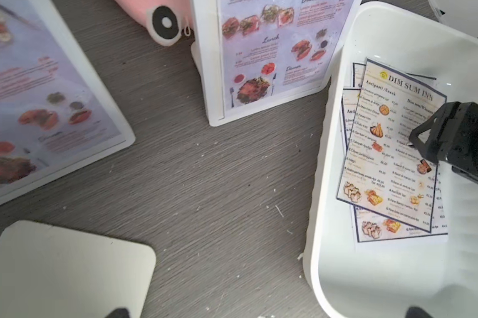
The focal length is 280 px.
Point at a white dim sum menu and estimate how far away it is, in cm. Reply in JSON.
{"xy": [389, 180], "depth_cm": 38.2}
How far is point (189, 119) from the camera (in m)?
0.34
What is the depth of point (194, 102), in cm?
34.7
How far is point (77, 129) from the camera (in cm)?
26.2
